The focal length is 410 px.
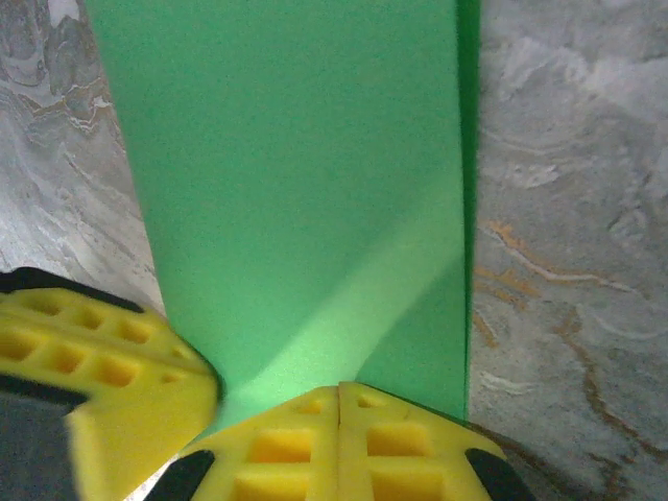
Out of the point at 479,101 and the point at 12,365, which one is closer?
the point at 479,101

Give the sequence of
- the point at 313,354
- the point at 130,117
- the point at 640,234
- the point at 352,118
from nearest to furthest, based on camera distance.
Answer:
the point at 640,234 → the point at 352,118 → the point at 313,354 → the point at 130,117

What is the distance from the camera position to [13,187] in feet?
0.659

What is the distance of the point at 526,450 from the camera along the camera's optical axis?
0.071 m

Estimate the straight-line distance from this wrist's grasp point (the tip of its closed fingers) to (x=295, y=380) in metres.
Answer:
0.015

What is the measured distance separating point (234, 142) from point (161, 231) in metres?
0.046

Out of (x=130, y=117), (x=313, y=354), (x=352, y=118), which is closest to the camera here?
(x=352, y=118)

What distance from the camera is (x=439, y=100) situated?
0.066 meters

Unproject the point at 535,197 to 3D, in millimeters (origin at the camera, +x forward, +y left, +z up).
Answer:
(61, -30, 8)

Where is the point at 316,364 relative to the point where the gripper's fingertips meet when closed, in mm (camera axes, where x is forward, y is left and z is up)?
(4, 5, 8)

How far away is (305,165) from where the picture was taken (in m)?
0.085

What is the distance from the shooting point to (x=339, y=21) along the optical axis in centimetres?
7.3

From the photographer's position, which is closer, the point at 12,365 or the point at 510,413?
the point at 510,413

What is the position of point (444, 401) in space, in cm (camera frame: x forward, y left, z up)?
(7.8, -2.1, -2.9)

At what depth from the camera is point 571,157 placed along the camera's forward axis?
0.058 metres

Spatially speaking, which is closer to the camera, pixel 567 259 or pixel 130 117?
pixel 567 259

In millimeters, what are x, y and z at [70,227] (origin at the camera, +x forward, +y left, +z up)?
(169, 111, 10)

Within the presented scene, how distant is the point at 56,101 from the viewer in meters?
0.151

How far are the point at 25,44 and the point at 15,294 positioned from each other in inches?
4.16

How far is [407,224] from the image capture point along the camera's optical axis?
7.5cm

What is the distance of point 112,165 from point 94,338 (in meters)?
0.060

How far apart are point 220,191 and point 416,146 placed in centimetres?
5.5

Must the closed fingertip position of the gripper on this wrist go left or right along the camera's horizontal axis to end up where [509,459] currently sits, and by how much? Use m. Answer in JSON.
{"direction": "right", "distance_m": 0.031}

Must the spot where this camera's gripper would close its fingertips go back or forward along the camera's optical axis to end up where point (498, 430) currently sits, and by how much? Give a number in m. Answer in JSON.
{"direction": "back", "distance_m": 0.020}

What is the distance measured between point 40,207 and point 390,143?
0.183 meters

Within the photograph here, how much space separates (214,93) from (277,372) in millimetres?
71

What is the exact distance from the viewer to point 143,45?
0.110 meters
